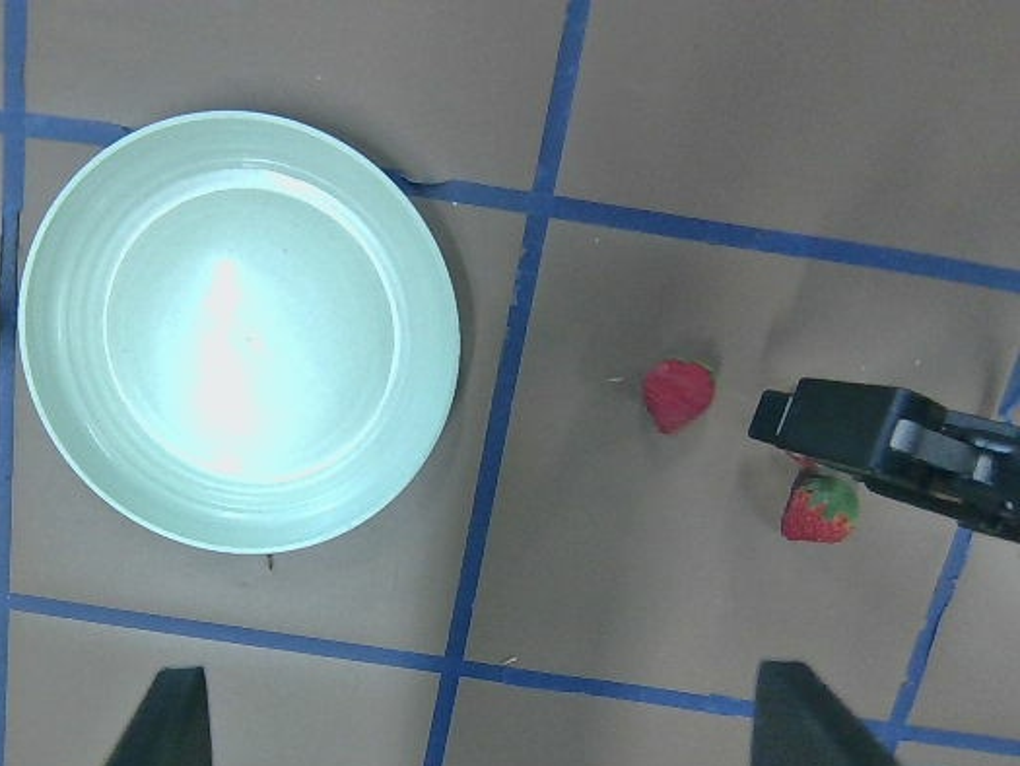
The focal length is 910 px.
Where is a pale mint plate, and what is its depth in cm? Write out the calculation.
Pixel: (239, 319)
Endpoints: (38, 231), (439, 432)
Span in the image = √((439 - 38)² + (432 - 231)²) = 449 px
Actual span ≈ 19.4 cm
Distance = focal length · actual span / span in the image = 910 · 19.4 / 449 = 39.3 cm
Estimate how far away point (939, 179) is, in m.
0.401
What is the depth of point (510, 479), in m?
0.445
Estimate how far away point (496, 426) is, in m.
0.438
